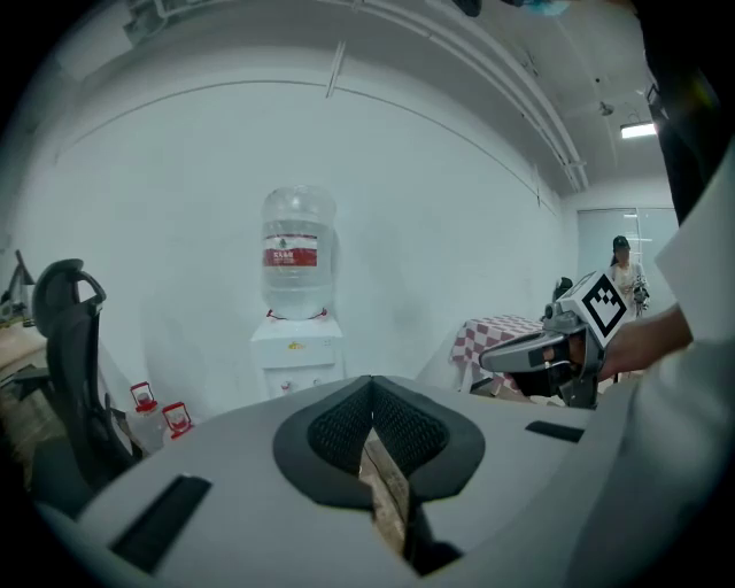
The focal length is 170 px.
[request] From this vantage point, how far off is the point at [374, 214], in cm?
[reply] 81.4 cm
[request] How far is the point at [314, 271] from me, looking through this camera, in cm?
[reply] 54.2 cm
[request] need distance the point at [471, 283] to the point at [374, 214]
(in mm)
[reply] 815 mm
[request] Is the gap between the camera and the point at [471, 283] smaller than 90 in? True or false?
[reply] true
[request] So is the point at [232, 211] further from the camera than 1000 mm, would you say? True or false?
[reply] false
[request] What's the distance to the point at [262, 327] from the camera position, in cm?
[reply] 52.7 cm
